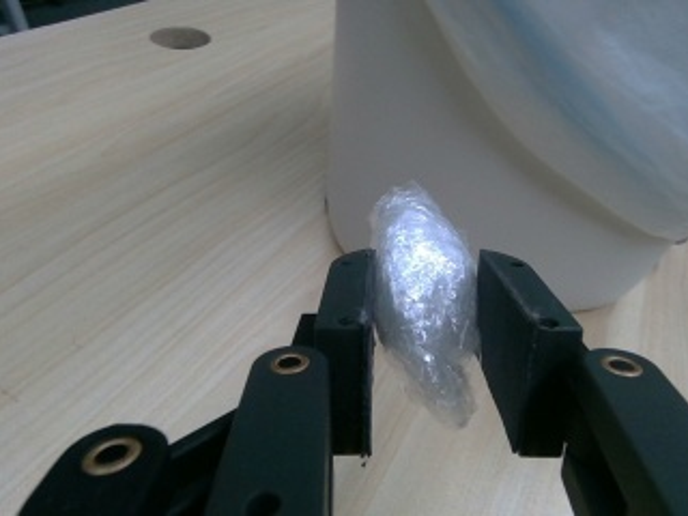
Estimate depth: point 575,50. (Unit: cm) 12.5 cm
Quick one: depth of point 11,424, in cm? 17.5 cm
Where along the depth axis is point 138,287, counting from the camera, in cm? 22.2 cm
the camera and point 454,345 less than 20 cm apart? yep
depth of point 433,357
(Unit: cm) 8.8 cm
